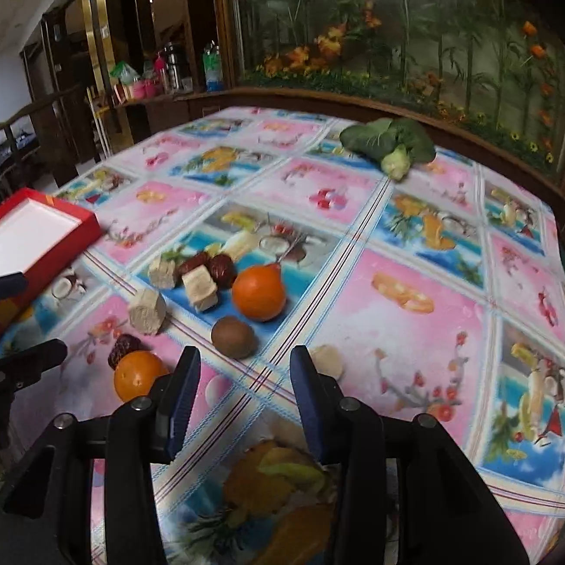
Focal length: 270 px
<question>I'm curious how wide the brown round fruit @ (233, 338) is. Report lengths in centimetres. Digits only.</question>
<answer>2.6</answer>
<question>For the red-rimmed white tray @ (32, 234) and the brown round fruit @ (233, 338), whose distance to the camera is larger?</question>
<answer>red-rimmed white tray</answer>
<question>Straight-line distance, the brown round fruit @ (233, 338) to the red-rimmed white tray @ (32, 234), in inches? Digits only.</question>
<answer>12.0</answer>
